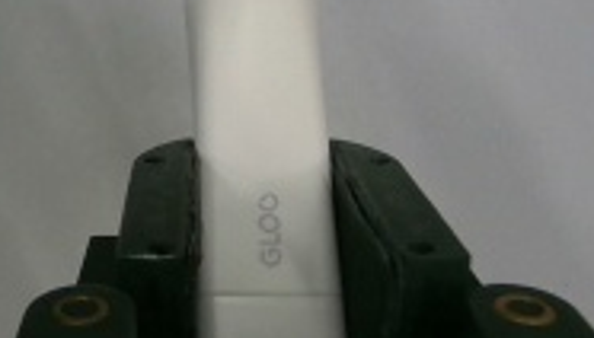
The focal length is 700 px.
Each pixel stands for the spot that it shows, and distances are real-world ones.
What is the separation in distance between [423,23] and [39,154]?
12.8 centimetres

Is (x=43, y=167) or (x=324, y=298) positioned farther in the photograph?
(x=43, y=167)

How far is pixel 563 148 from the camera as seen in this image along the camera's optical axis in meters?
0.224

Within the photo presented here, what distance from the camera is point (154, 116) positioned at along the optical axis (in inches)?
8.35

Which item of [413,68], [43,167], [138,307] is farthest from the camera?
[413,68]

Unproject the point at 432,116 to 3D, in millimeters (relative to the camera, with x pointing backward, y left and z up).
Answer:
(-222, -41, 16)

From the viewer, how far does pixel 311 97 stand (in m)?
0.088

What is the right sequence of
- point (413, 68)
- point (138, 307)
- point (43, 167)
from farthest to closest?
point (413, 68) → point (43, 167) → point (138, 307)

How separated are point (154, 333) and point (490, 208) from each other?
16.3cm

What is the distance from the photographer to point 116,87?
8.38 inches

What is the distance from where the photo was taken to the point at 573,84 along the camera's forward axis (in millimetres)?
230

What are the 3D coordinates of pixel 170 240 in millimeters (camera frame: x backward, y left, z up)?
(-70, 13, -7)

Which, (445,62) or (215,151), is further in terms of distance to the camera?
(445,62)

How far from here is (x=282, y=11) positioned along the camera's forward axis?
3.63 inches

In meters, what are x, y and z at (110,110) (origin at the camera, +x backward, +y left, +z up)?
(-0.211, 0.059, 0.018)

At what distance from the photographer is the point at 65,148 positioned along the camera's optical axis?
20.6 cm

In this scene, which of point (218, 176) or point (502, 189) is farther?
point (502, 189)

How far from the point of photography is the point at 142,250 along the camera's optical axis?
0.069 metres

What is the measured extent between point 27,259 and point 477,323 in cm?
16.1

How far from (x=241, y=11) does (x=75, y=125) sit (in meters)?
0.132

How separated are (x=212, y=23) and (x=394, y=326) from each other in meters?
0.045

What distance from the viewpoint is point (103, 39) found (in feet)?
0.709
